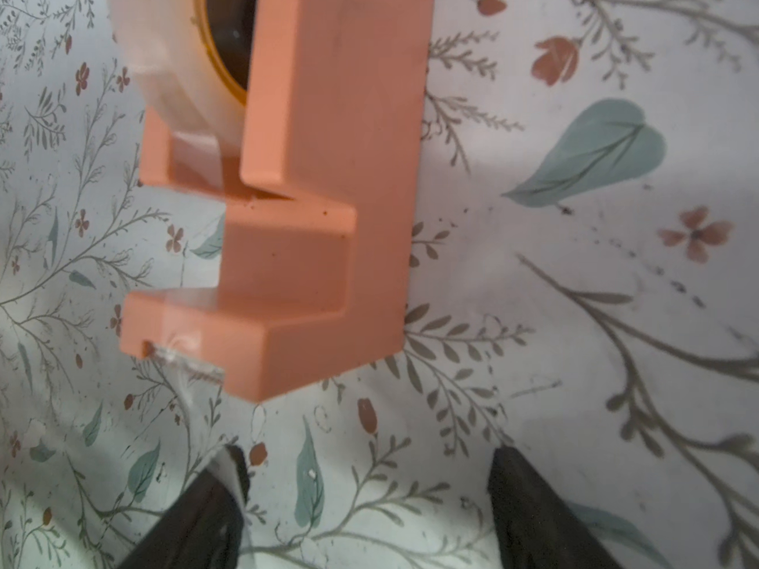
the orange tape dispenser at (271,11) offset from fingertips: left: 1.8 centimeters, up: 9.2 centimeters, forward: 1.6 centimeters
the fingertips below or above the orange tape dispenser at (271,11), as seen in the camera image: below
